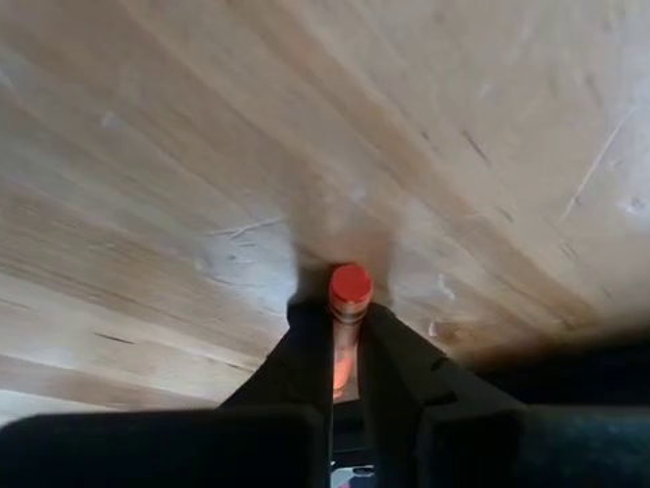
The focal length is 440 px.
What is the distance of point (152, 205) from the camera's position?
0.217 feet

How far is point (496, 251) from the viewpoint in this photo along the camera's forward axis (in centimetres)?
8.1

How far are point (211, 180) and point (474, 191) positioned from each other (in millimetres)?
39

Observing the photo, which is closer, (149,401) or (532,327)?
(532,327)

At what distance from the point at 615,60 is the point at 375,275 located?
0.170 feet

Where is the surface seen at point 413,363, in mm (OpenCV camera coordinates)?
(14, 20, 73)

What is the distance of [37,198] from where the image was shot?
64 mm

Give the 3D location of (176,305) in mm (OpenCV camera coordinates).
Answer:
(-33, 14, 95)

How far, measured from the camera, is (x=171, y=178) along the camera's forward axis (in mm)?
61

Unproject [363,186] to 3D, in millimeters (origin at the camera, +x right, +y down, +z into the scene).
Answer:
(6, -8, 64)

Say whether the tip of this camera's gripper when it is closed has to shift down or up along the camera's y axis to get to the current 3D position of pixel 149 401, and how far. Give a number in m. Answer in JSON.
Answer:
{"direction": "down", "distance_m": 0.042}

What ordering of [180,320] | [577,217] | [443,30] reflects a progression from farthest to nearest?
[180,320] > [577,217] > [443,30]

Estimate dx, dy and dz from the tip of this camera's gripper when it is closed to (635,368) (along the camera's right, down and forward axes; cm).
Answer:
(9.0, 2.0, 2.9)

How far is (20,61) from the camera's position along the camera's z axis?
45 millimetres

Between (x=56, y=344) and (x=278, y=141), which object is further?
(x=56, y=344)

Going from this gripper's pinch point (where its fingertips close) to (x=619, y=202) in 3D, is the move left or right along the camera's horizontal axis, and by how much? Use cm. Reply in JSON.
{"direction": "right", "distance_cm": 4.0}

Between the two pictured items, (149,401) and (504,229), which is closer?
(504,229)

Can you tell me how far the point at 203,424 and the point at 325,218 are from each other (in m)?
0.042

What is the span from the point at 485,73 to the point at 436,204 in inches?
0.91

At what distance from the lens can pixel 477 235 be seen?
0.076 meters

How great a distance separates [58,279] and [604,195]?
0.320 feet

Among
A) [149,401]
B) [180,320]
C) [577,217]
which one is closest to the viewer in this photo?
[577,217]

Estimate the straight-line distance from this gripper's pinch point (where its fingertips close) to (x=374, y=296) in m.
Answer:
0.016

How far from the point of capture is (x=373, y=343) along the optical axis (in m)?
0.084

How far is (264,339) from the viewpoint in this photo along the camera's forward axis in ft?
0.380

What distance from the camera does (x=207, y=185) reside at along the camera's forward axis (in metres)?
0.063
